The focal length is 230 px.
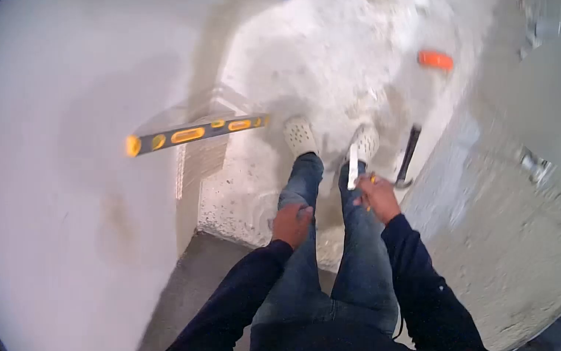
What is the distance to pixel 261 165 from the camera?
43.23 inches

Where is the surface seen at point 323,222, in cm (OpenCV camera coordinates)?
(23.8, 26.7, 125.2)

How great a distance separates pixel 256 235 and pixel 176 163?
0.714 metres

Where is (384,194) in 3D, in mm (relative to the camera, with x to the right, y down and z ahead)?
(216, 41, 441)

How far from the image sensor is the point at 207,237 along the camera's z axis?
1400 mm

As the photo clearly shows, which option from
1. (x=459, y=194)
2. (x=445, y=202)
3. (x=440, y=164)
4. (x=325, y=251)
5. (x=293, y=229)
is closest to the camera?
(x=293, y=229)

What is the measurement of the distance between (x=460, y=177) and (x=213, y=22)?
104.4 centimetres

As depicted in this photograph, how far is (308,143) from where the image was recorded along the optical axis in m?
0.936

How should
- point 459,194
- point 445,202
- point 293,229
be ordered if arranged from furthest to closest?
point 445,202, point 459,194, point 293,229

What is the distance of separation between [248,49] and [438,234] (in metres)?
1.042

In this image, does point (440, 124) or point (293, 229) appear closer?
point (293, 229)

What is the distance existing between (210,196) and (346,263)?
0.884 meters

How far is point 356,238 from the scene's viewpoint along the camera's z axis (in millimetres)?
593

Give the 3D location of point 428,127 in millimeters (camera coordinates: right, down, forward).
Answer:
(639, -208, 831)

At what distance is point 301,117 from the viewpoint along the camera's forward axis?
90.6cm

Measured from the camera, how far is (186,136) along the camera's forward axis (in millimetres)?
609

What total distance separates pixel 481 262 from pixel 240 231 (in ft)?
3.978

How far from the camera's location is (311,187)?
77.8 cm

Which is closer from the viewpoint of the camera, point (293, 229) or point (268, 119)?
point (293, 229)

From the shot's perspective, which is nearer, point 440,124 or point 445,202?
point 445,202

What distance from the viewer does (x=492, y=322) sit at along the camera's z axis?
291 millimetres

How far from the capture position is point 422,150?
0.877 metres

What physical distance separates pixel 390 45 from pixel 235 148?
822 mm
